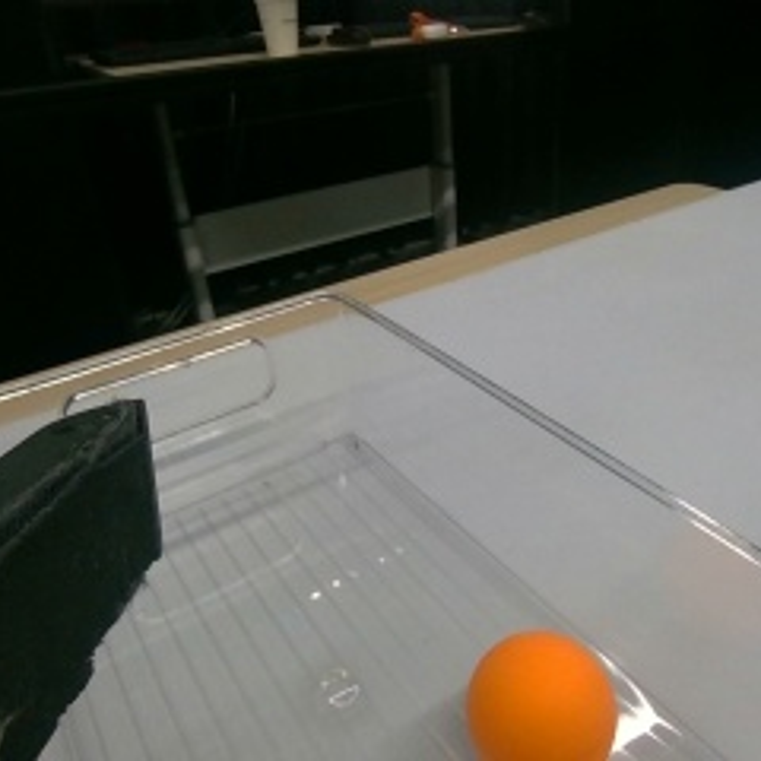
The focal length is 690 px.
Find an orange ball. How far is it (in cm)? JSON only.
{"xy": [540, 689], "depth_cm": 17.7}
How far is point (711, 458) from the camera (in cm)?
32.1
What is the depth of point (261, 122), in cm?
174.2
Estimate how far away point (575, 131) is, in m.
1.53
